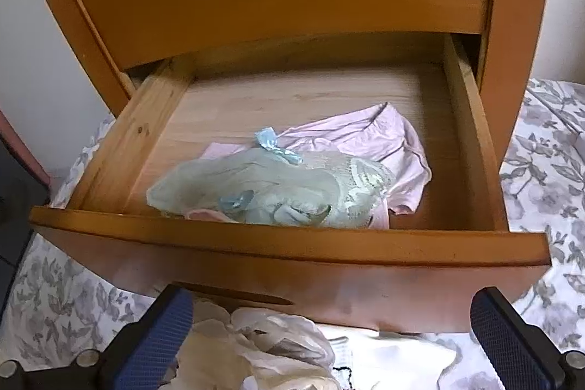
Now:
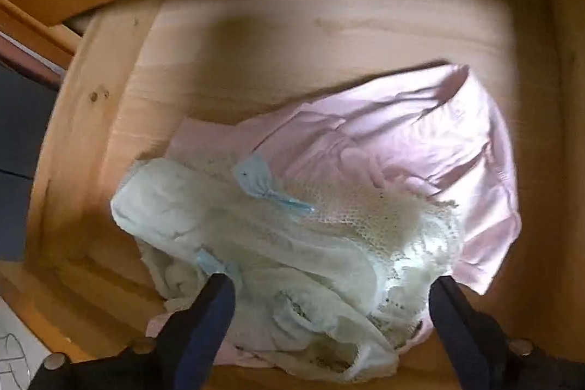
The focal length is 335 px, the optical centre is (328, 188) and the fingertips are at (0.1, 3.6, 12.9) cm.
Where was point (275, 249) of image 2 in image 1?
[279, 177]
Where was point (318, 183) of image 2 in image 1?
[303, 151]
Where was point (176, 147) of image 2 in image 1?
[205, 157]
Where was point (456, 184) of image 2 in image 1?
[386, 159]
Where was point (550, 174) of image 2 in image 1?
[450, 151]
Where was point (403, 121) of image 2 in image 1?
[351, 134]
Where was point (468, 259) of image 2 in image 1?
[400, 193]
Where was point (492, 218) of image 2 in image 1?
[411, 171]
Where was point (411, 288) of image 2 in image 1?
[362, 203]
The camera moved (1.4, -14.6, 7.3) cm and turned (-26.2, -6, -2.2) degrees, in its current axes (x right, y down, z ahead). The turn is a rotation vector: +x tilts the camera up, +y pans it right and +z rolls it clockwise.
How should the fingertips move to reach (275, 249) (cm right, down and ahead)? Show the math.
Match in image 1: (279, 177)
Lens distortion: small
Without the rotation = (279, 177) rotated by (26.2, 6, 2.2) degrees = (315, 9)
Disparity in y = 9 - 249 = -240 px
Pixels from centre = 9 - 188 = -179 px
Depth = (focal length × move down - pixels from centre × move ahead) / disparity = (335 × (-14.6) - (-179) × 7.3) / (-240) = (-4891 - (-1306.7)) / (-240) = -3584.3 / (-240) = 14.9 cm
Right of the camera = (x - centre x) × depth / focal length = (275 - 328) × 14.9 / 335 = -2.4 cm
Down from the camera = (y - centre y) × depth / focal length = (249 - 188) × 14.9 / 335 = 2.7 cm
Offset = (right, down, depth) - fingertips = (-2.4, 2.7, 14.9) - (0.1, 3.6, 12.9) = (-2.5, -0.9, 2.0) cm
Between the fingers? no
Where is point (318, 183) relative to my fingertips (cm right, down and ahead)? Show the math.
Match in image 1: (303, 151)
Lens distortion: small
Without the rotation = (303, 151) rotated by (26.2, 6, 2.2) degrees = (343, -26)
Disparity in y = -26 - 183 = -209 px
Pixels from centre = -26 - 188 = -214 px
Depth = (focal length × move down - pixels from centre × move ahead) / disparity = (335 × (-14.6) - (-214) × 7.3) / (-209) = (-4891 - (-1562.2)) / (-209) = -3328.8 / (-209) = 15.9 cm
Right of the camera = (x - centre x) × depth / focal length = (318 - 328) × 15.9 / 335 = -0.5 cm
Down from the camera = (y - centre y) × depth / focal length = (183 - 188) × 15.9 / 335 = -0.2 cm
Offset = (right, down, depth) - fingertips = (-0.5, -0.2, 15.9) - (0.1, 3.6, 12.9) = (-0.6, -3.8, 3.0) cm
Between the fingers? no
